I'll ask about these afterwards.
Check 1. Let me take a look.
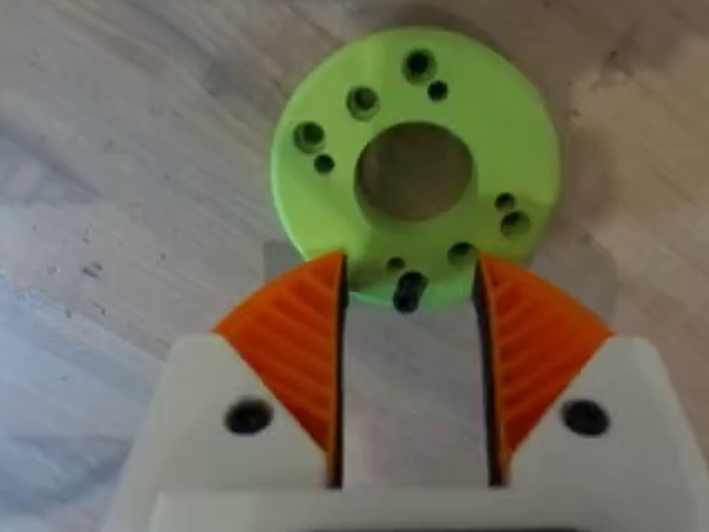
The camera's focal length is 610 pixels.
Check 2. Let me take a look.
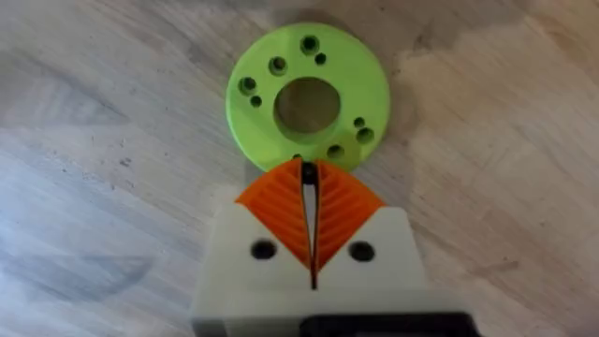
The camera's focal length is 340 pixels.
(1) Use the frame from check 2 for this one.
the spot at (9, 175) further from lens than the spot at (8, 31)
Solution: Yes.
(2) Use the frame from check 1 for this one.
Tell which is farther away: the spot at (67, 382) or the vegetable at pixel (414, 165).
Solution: The spot at (67, 382).
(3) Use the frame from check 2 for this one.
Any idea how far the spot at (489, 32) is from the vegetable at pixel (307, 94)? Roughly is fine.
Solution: 107 millimetres.
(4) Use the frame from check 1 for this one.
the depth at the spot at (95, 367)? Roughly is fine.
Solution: 243 millimetres.
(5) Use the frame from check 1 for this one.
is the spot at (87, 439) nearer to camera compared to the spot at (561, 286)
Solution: No.
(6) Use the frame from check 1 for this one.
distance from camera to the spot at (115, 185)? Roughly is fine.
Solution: 212 millimetres.
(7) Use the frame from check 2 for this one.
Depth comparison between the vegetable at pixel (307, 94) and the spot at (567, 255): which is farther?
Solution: The spot at (567, 255).
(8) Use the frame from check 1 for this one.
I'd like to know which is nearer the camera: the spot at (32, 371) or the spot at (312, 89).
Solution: The spot at (312, 89).
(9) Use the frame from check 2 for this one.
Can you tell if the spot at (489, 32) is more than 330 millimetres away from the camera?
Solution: No.
